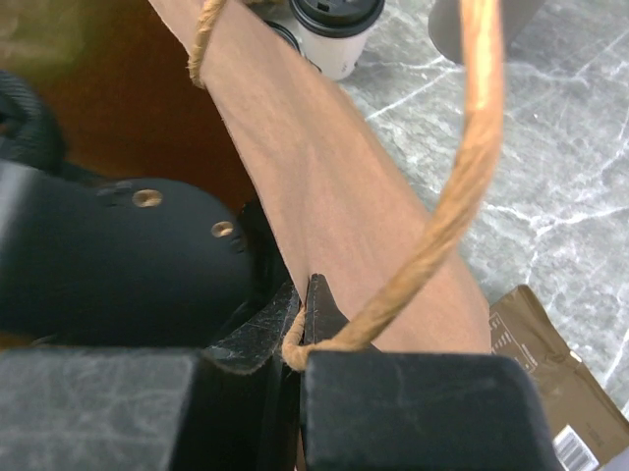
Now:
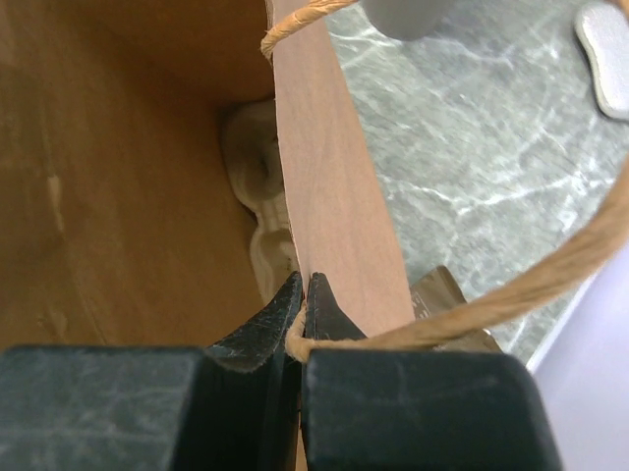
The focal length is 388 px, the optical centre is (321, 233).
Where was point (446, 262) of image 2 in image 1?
[527, 282]
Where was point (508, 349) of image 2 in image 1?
[604, 380]
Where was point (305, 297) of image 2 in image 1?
on the gripper
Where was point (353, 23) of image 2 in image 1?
[422, 53]
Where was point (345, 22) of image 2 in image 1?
[414, 52]
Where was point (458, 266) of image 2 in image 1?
[540, 287]
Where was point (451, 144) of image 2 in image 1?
[526, 163]
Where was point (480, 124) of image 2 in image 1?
[556, 142]
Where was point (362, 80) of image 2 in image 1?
[432, 105]
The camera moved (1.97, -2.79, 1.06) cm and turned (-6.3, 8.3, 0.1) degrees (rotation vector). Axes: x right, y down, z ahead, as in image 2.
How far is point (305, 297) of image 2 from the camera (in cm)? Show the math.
Same point in image 1: it moves with the camera, so can't triangulate
Estimated depth ≈ 11.8 cm
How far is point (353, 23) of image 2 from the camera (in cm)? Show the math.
Same point in image 1: (422, 53)
Lens distortion: small
Without the rotation = (422, 53) rotated by (6.3, -8.3, -0.1) degrees = (368, 4)
Disparity in y = 4 - 23 = -19 px
Pixels from centre = 4 - 233 = -229 px
Depth = (focal length * move down - pixels from centre * move ahead) / disparity = (388 * (-2.79) - (-229) * 1.06) / (-19) = (-1082.52 - (-242.74)) / (-19) = -839.78 / (-19) = 44.2 cm
